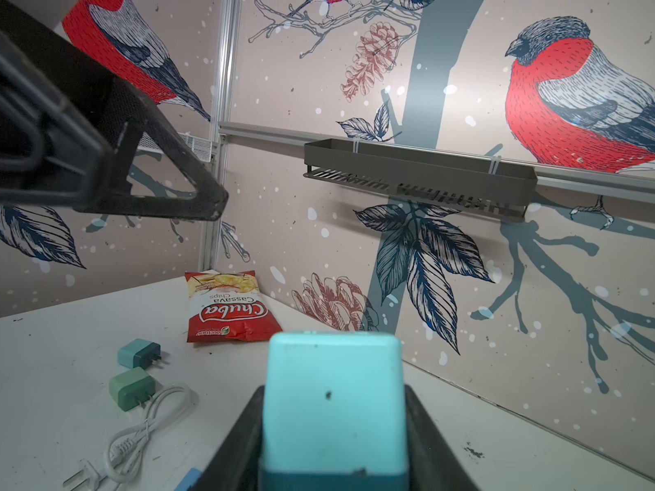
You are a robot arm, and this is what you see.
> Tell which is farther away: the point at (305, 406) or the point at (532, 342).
The point at (532, 342)
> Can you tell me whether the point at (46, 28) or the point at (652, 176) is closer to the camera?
The point at (46, 28)
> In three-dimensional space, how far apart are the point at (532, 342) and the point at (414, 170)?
Roughly 39.8 centimetres
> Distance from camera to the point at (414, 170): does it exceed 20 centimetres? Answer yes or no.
Yes
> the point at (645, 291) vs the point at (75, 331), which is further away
The point at (75, 331)
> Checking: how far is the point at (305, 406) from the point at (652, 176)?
Roughly 64.5 centimetres
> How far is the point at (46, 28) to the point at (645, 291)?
Roughly 72.9 centimetres
